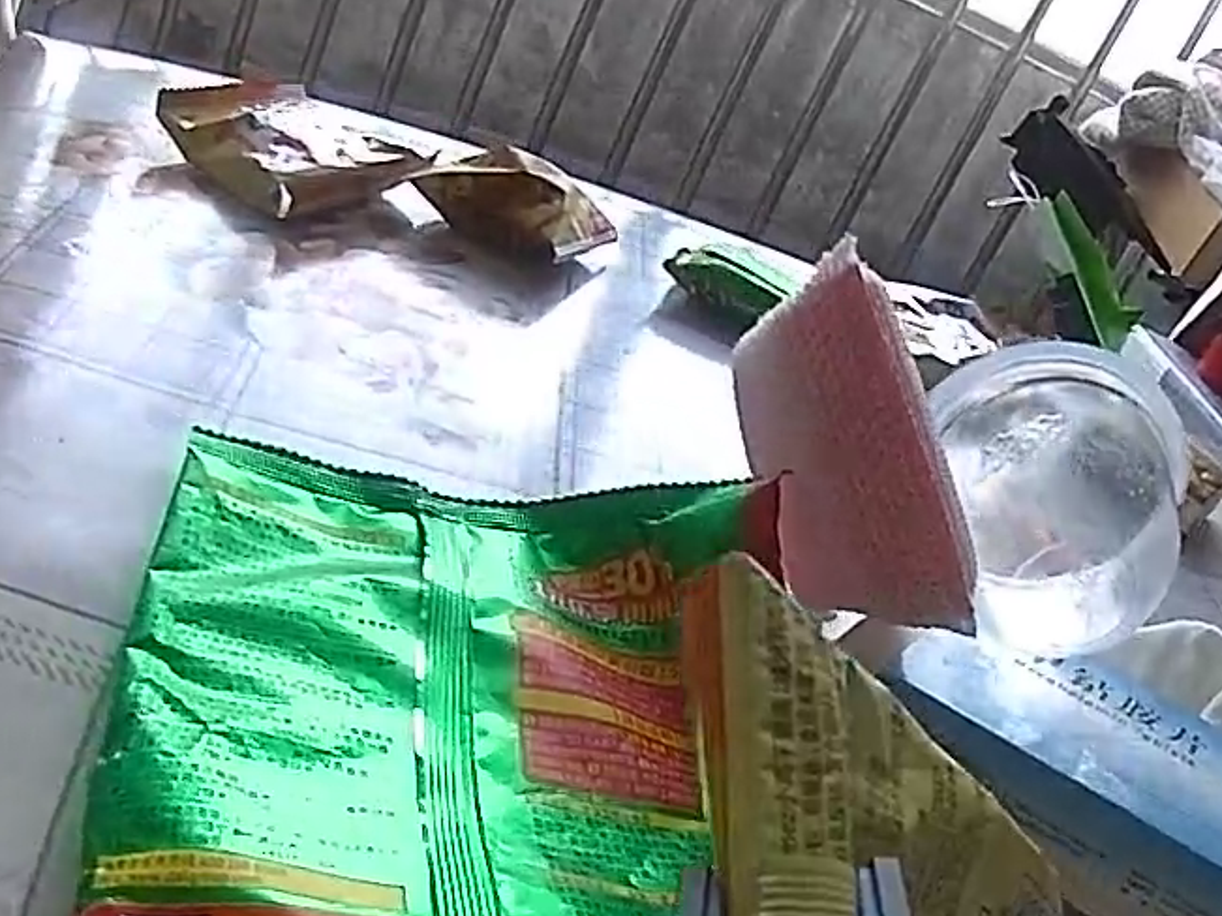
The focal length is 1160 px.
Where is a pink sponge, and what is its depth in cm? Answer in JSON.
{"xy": [856, 473], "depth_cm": 25.6}
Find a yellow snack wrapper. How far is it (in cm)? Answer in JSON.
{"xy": [809, 845], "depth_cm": 11.8}
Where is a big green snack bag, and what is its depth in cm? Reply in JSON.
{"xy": [321, 789], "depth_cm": 20.5}
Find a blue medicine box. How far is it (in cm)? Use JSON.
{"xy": [1125, 809], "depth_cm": 26.0}
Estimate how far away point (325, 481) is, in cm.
28.7
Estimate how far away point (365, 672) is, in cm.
24.0
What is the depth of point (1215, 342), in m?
1.135
